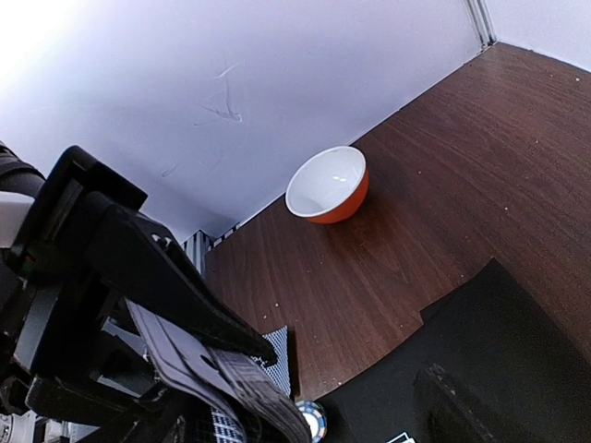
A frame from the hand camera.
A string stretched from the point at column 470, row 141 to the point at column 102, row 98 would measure 566 millimetres.
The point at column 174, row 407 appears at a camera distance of 68 millimetres.
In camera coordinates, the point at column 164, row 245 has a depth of 121 millimetres.
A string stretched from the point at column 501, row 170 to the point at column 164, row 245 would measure 358 millimetres.
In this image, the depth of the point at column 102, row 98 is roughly 423 millimetres.
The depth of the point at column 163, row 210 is 583 millimetres.
